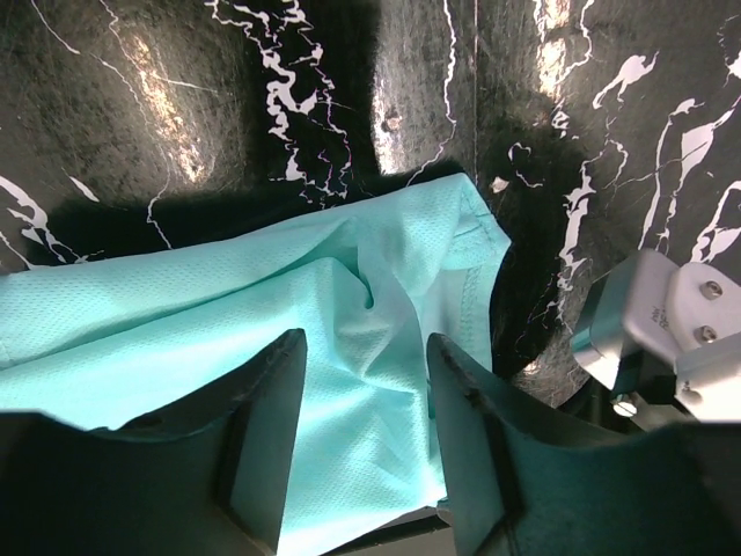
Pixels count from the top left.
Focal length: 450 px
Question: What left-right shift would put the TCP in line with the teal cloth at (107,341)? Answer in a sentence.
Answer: The side offset from the fingertips to the teal cloth works out to 0.090 m left.

